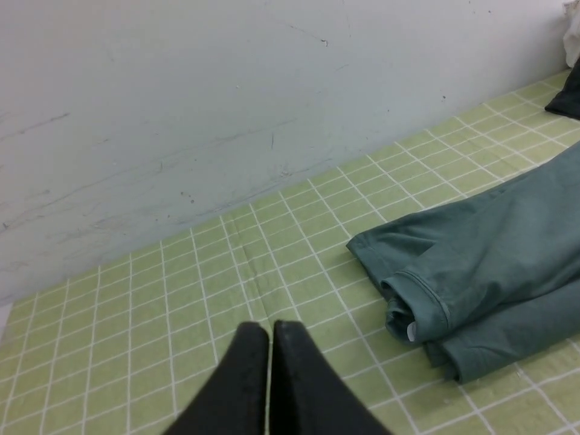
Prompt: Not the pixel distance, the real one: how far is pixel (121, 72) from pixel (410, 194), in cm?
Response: About 39.2 cm.

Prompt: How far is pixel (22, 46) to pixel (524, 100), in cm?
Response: About 68.9 cm.

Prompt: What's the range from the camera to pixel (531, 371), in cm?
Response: About 43.4 cm.

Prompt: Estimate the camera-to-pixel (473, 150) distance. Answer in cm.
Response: About 75.4 cm.

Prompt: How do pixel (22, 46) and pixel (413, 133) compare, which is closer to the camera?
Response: Pixel (22, 46).

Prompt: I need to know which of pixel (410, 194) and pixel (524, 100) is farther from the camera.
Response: Pixel (524, 100).

